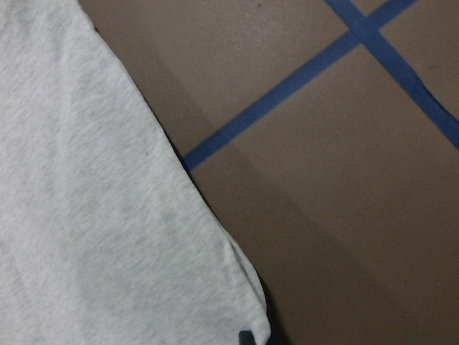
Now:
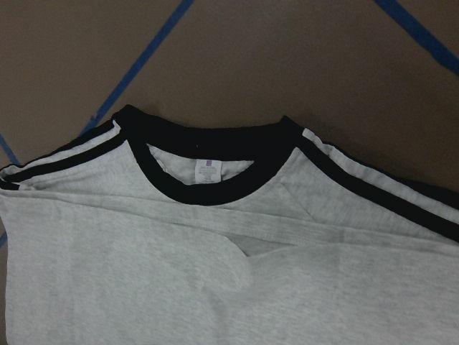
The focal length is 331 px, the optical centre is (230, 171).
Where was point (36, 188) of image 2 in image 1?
out of view
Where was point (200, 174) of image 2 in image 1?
out of view
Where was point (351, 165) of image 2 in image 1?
out of view
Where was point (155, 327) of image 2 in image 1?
out of view
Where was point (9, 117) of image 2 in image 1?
out of view
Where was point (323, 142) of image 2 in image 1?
out of view
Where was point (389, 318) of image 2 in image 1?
out of view
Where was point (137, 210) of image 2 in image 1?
out of view
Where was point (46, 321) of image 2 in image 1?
out of view
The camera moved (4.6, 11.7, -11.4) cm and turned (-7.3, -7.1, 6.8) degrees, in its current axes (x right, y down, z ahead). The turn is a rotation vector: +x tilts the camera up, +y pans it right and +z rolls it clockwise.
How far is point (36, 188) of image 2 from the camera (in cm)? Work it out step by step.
In image 1: out of view, so can't triangulate
Depth by eye ≈ 39.4 cm
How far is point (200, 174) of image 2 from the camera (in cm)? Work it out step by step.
In image 1: out of view, so can't triangulate
Depth by eye ≈ 31.0 cm
